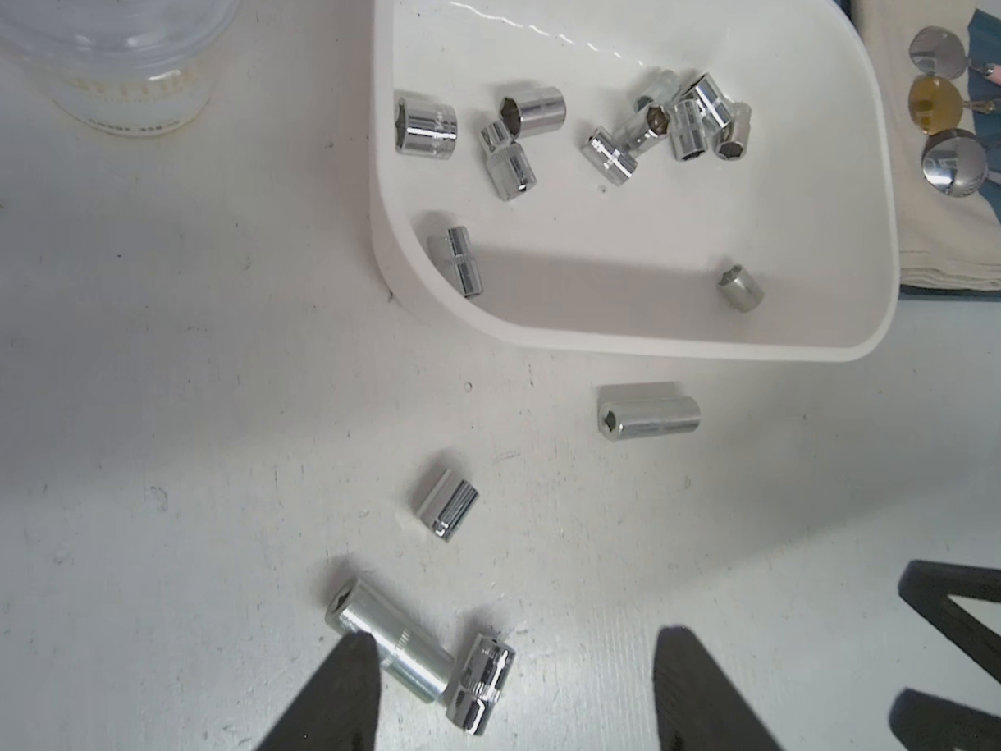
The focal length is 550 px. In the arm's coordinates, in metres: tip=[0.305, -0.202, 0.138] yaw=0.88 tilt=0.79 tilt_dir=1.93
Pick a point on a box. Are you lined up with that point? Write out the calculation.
Box: at (593, 15)
Spot straight below the gripper: (332, 530)
Offset right in the picture ≈ 0.110 m
Offset up in the picture ≈ 0.220 m
Picture right, in the arm's axes = (cos(yaw), sin(yaw)) = (cos(0.88), sin(0.88)) = (0.637, 0.771)
Picture up, in the arm's axes = (-sin(yaw), cos(yaw)) = (-0.771, 0.637)
Move = offset right * picture right + offset up * picture up = 0.110 * (0.637, 0.771) + 0.220 * (-0.771, 0.637) = (-0.100, 0.225) m
Target = tip + move = (0.305, -0.202) + (-0.100, 0.225) = (0.205, 0.023) m
Distance to move = sqrt((-0.100)^2 + 0.225^2) = 0.246 m
Lined up (within 0.02 m)? 0.246 >= 0.02, so no
